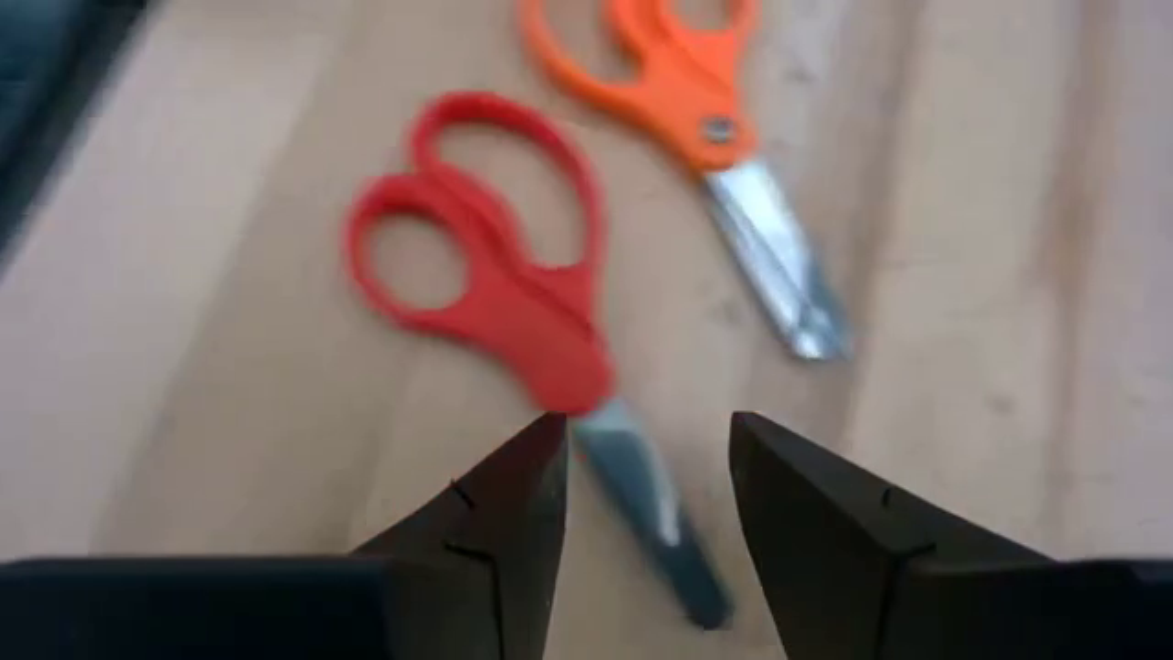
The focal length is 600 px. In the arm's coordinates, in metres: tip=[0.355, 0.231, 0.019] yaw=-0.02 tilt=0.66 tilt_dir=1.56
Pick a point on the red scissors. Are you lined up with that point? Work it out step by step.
Red scissors: at (488, 266)
Where the gripper would land if lowered vertically: (643, 440)
Error right in the picture ≈ -0.033 m
Error up in the picture ≈ 0.035 m
Picture right, in the arm's axes = (cos(yaw), sin(yaw)) = (cos(-0.02), sin(-0.02)) = (1.000, -0.020)
Picture up, in the arm's axes = (-sin(yaw), cos(yaw)) = (0.020, 1.000)
Move = error right · picture right + error up · picture up = -0.033 · (1.000, -0.020) + 0.035 · (0.020, 1.000) = (-0.032, 0.036) m
New position = tip + move = (0.355, 0.231) + (-0.032, 0.036) = (0.323, 0.267) m
Length of the move = √((-0.032)² + 0.036²) = 0.048 m
Lined up (within 0.02 m)? 0.048 ≥ 0.02, so no
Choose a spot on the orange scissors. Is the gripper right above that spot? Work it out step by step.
Orange scissors: at (688, 83)
Where the gripper would land if lowered vertically: (643, 440)
Error right in the picture ≈ 0.011 m
Error up in the picture ≈ 0.083 m
Picture right, in the arm's axes = (cos(yaw), sin(yaw)) = (cos(-0.02), sin(-0.02)) = (1.000, -0.020)
Picture up, in the arm's axes = (-sin(yaw), cos(yaw)) = (0.020, 1.000)
Move = error right · picture right + error up · picture up = 0.011 · (1.000, -0.020) + 0.083 · (0.020, 1.000) = (0.013, 0.083) m
New position = tip + move = (0.355, 0.231) + (0.013, 0.083) = (0.368, 0.314) m
Length of the move = √(0.013² + 0.083²) = 0.084 m
Lined up (within 0.02 m)? 0.084 ≥ 0.02, so no
